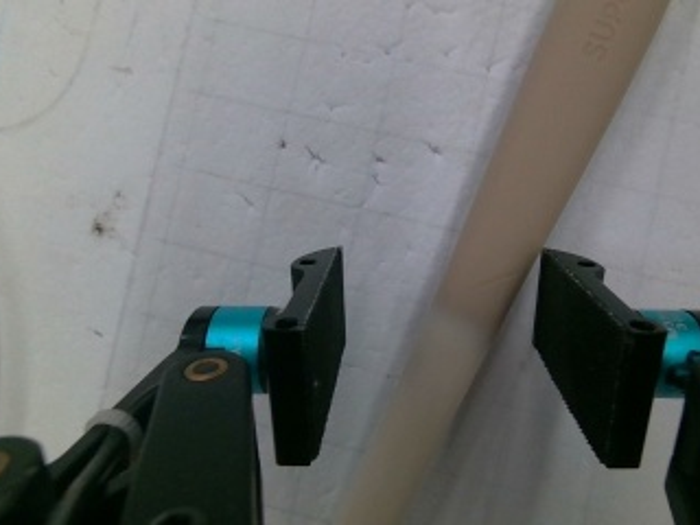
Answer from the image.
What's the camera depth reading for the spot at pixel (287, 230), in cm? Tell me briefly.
Approximately 12.5 cm.
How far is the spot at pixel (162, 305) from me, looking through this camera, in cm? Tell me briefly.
Depth: 12.8 cm.
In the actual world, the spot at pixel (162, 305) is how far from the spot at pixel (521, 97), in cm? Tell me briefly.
Roughly 10.1 cm.
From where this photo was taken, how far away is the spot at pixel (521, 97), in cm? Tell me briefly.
The depth is 9.3 cm.
